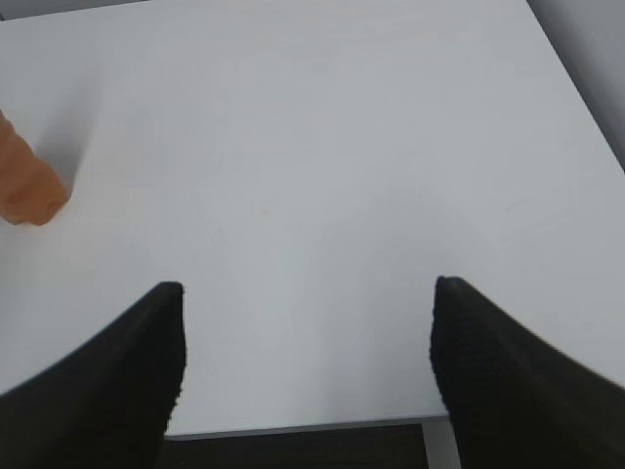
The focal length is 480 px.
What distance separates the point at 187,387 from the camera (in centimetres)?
35.8

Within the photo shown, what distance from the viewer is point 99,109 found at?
21.96 inches

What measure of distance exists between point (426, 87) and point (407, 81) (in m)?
0.02

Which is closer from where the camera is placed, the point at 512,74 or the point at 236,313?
the point at 236,313

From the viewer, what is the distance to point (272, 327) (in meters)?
0.38

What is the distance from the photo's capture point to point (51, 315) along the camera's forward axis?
15.99 inches

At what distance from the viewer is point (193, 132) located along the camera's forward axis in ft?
1.70

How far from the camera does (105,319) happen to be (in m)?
0.40

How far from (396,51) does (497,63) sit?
11.2cm

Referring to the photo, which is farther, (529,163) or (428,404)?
(529,163)

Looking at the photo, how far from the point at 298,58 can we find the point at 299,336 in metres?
0.35

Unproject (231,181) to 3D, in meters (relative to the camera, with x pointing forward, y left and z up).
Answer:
(0.471, 0.081, 0.035)

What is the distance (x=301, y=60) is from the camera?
57.1 centimetres

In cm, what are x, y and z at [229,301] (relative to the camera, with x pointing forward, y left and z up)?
(39.5, 7.0, -7.0)

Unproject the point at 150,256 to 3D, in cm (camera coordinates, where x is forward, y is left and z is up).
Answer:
(43.0, 14.6, -3.6)

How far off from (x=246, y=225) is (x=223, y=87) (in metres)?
0.20

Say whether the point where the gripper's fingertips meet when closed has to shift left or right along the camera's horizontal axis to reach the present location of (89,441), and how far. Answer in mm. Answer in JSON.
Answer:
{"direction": "left", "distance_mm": 33}

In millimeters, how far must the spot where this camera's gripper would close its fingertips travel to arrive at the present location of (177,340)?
32

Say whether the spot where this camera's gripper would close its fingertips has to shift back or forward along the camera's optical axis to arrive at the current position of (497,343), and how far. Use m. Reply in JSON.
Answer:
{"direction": "back", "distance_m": 0.035}

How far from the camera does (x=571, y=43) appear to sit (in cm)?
54.9

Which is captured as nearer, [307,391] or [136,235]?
[307,391]

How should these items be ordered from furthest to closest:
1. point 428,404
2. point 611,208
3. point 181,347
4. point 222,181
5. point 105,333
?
point 222,181 > point 611,208 > point 428,404 > point 181,347 > point 105,333

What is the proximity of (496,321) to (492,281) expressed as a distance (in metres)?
0.31

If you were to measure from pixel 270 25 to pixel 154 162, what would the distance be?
249 mm

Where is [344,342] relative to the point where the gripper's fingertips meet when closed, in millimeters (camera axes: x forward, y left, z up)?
(244, -24, -70)

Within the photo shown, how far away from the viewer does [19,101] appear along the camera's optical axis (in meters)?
0.58

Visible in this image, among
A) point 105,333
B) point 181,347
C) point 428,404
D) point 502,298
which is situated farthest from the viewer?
point 502,298
